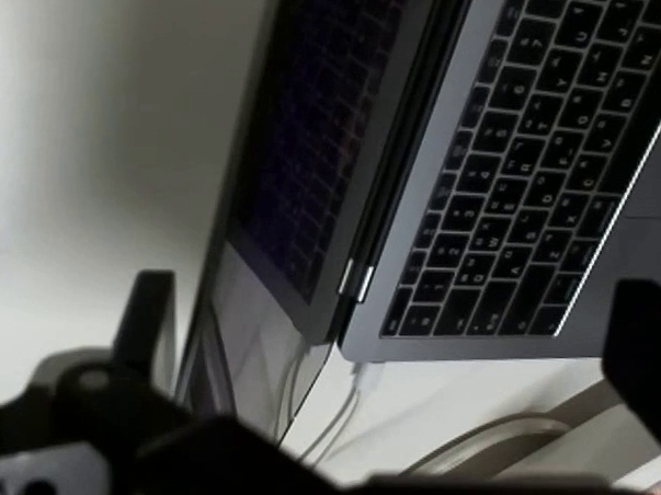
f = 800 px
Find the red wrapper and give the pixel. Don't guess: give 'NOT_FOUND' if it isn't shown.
NOT_FOUND
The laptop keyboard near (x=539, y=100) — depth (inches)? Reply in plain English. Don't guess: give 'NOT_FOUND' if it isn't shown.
It's roughly 13.6 in from the lens.
